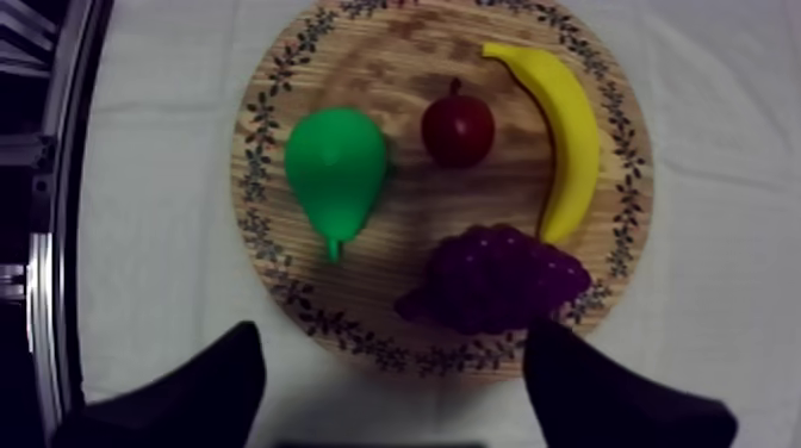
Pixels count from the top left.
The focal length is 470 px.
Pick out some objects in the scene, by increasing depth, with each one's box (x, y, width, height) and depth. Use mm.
1. green pear: [285, 108, 102, 154], 256 mm
2. purple grape bunch: [395, 225, 196, 110], 265 mm
3. red apple: [422, 79, 73, 89], 271 mm
4. yellow banana: [483, 43, 117, 200], 290 mm
5. round wooden board: [231, 0, 422, 382], 313 mm

